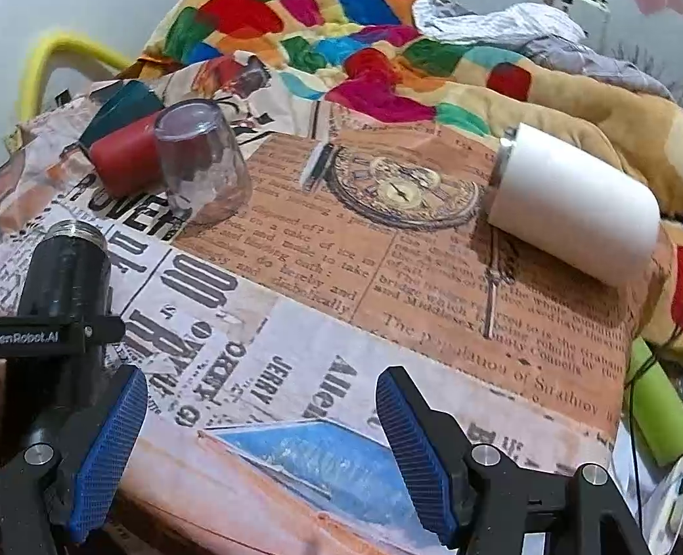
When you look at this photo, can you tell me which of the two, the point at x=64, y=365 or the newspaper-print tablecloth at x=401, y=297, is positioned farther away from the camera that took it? newspaper-print tablecloth at x=401, y=297
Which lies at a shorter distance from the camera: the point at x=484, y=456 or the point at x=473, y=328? point at x=484, y=456
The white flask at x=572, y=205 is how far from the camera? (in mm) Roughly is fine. 250
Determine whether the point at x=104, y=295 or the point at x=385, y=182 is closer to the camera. point at x=104, y=295
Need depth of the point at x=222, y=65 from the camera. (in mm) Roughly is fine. 561
